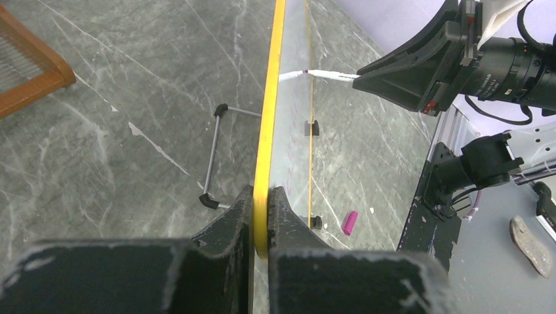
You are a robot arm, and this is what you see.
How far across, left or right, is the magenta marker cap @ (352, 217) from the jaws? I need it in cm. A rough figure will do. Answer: Something like 12 cm right.
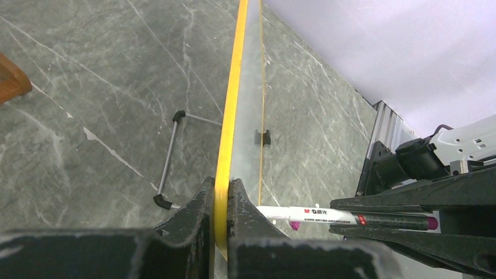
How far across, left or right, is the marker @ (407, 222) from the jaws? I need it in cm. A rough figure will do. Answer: Something like 12 cm right.
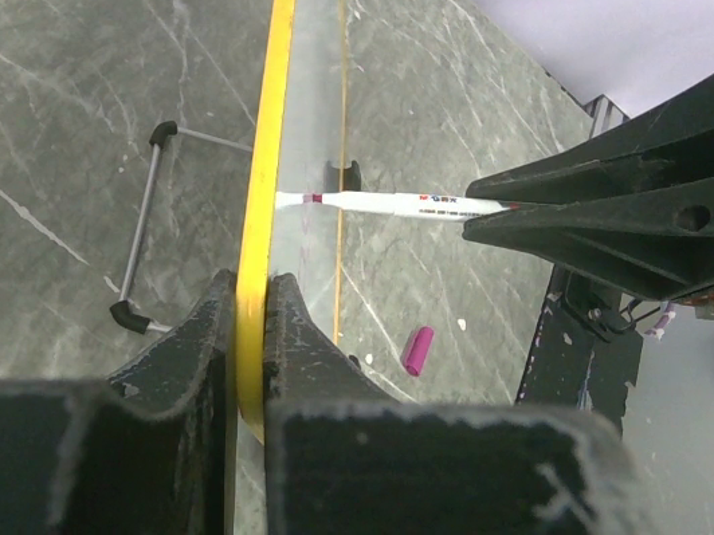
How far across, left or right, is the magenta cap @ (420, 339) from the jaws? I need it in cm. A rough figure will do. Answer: Something like 11 cm right.
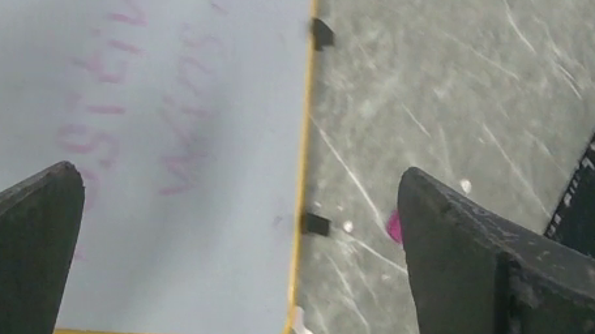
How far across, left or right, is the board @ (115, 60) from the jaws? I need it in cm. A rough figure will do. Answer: Something like 6 cm left.
